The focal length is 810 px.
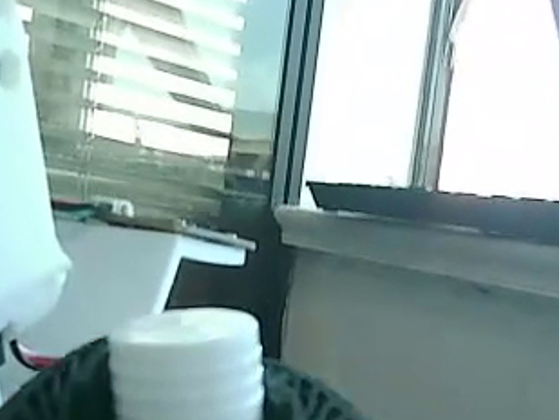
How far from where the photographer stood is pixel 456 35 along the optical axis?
35.54 inches

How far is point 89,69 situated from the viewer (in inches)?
26.10

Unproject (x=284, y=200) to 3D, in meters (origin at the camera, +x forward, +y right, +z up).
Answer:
(0.763, 0.005, 0.009)

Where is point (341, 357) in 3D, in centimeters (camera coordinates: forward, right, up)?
(68.9, 5.2, -12.4)

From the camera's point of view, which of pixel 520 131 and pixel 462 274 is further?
pixel 520 131

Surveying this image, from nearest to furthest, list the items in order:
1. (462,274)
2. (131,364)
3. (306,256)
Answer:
(131,364), (462,274), (306,256)

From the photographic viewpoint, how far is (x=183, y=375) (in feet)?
0.35

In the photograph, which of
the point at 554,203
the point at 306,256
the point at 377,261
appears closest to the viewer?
the point at 554,203

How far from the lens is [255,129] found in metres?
0.76

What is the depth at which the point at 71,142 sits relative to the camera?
66.2 cm

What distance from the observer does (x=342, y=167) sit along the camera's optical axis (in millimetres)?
823

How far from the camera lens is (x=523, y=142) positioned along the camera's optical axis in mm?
967

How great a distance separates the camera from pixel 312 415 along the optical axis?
4.30 inches

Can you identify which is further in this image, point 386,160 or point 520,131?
point 520,131

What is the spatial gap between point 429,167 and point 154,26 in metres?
0.35

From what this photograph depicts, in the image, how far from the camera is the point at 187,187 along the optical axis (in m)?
0.73

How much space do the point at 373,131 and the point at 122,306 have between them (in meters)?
0.68

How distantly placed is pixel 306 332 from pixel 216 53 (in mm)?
263

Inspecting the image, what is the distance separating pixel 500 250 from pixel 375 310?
159mm

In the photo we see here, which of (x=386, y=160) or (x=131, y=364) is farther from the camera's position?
(x=386, y=160)

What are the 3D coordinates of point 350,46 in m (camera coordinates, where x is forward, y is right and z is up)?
(0.815, 0.070, 0.163)

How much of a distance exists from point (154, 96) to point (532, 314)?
358 mm

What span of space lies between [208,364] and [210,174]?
63.8cm
